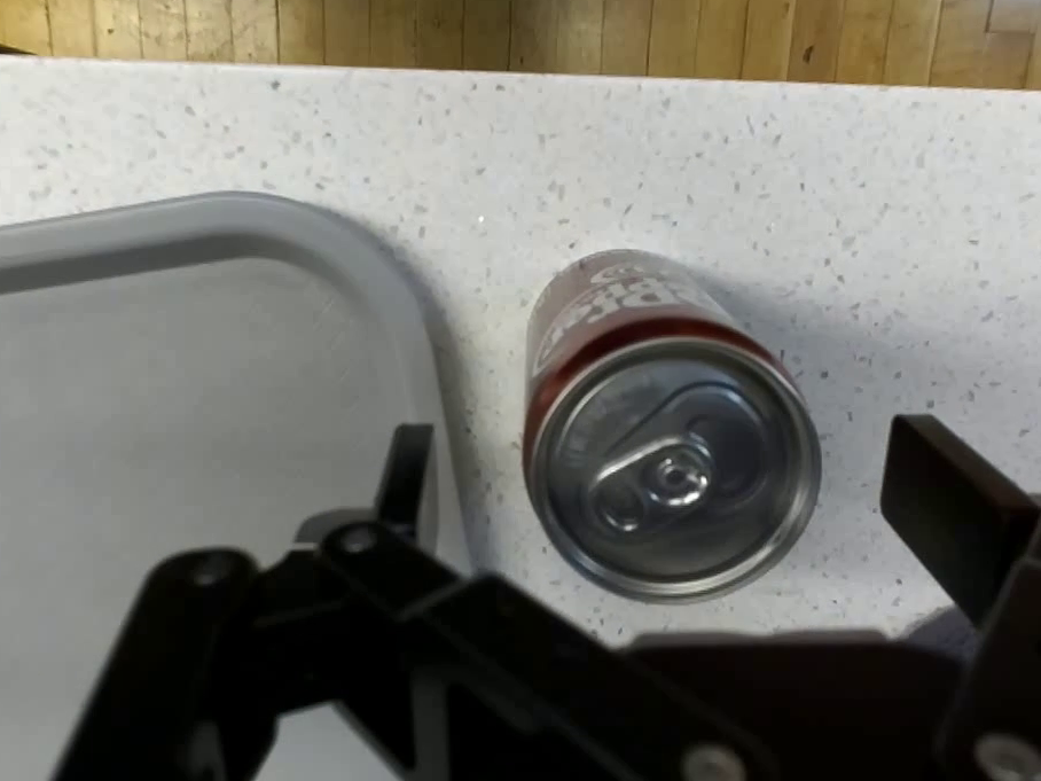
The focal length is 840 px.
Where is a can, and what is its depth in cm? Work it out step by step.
Position in the image: (672, 455)
Endpoints: (551, 537), (747, 336)
Size in the image = sqrt((747 - 551)^2 + (537 - 336)^2) = 281 px
Real size ≈ 5.4 cm
Depth = focal length * real size / size in the image = 840 * 5.4 / 281 = 16.1 cm
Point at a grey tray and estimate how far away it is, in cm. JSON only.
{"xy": [86, 392], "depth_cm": 26.4}
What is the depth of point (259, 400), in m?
0.263
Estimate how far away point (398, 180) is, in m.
0.246
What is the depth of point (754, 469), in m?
0.156
